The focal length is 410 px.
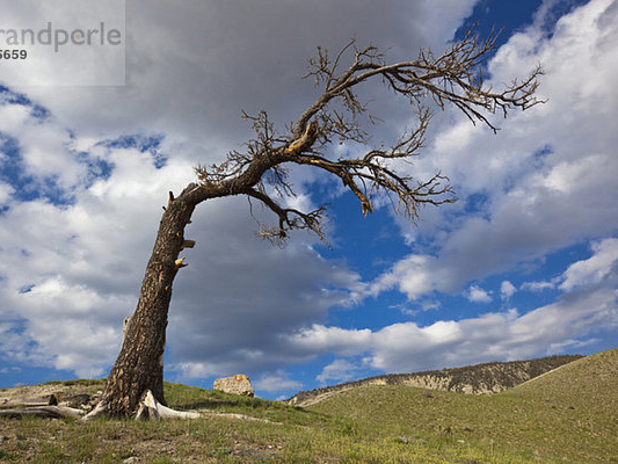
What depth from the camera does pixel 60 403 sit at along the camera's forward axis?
42.7ft

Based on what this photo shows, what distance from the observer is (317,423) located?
48.7ft

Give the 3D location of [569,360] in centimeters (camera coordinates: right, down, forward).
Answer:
(3926, 1926, 6248)

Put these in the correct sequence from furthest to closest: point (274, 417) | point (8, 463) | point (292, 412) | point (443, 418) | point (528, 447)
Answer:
point (443, 418)
point (528, 447)
point (292, 412)
point (274, 417)
point (8, 463)

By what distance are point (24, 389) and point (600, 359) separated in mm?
50534

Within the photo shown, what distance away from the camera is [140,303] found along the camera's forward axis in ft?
43.0

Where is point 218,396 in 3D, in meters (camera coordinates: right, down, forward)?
(-4.48, 8.07, 19.95)

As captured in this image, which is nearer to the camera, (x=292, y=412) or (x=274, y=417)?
(x=274, y=417)

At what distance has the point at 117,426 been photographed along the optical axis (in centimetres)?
995

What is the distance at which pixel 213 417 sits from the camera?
11.8 meters

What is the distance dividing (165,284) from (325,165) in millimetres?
6722

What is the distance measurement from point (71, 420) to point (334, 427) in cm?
815

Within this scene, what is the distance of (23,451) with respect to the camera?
25.9 ft

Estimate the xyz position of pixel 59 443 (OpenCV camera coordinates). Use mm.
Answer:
(-5247, 4442, 8415)

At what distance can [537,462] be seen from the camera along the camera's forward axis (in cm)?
1216

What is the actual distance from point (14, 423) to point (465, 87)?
628 inches

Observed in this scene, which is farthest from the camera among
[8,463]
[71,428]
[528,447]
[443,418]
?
[443,418]

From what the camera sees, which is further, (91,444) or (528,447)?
(528,447)

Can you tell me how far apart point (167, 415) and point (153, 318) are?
9.70 feet

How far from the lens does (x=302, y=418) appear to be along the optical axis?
15.8 m

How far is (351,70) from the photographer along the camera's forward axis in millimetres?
14488

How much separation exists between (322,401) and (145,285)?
91.4 feet

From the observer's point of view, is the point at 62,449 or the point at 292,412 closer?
the point at 62,449
